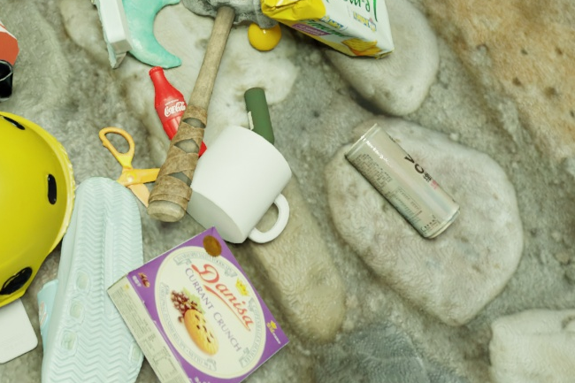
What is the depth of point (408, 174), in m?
0.897
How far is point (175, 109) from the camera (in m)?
0.905
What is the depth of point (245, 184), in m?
0.831
